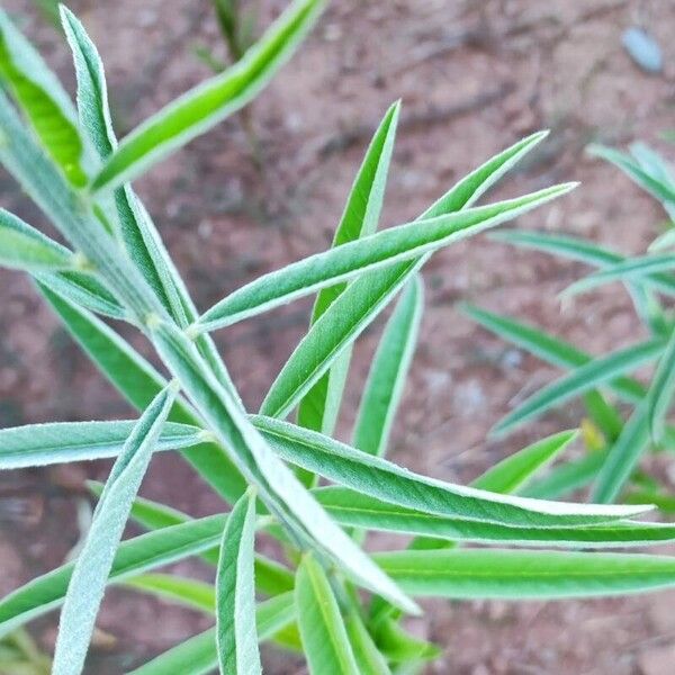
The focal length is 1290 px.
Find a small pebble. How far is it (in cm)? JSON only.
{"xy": [644, 50], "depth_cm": 39.7}
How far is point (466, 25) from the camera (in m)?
0.41
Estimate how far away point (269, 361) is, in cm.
37.0
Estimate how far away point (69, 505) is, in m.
0.35
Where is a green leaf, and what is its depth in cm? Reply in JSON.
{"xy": [419, 485], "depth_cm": 19.5}
